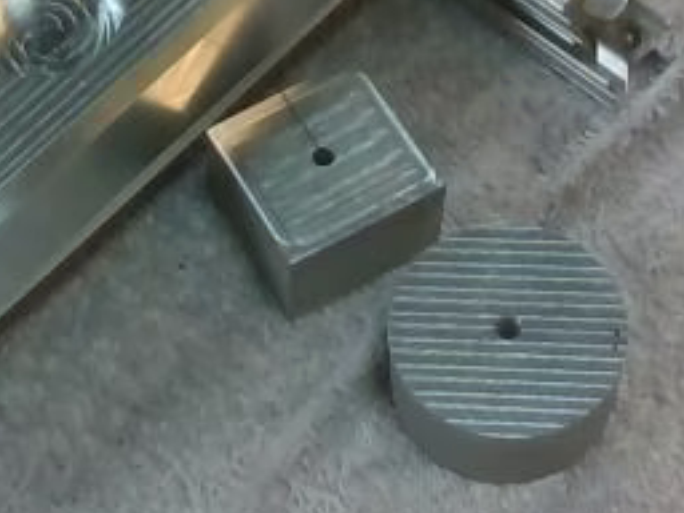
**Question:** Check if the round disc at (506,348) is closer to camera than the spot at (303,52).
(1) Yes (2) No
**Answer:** (1) Yes

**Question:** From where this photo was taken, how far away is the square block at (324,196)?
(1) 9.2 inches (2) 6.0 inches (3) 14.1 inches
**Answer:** (3) 14.1 inches

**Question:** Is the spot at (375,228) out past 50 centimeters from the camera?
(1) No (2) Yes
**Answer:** (1) No

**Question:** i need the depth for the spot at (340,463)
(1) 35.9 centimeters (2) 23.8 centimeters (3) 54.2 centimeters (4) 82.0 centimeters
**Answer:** (1) 35.9 centimeters

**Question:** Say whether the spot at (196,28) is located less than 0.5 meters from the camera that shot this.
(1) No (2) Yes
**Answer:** (2) Yes

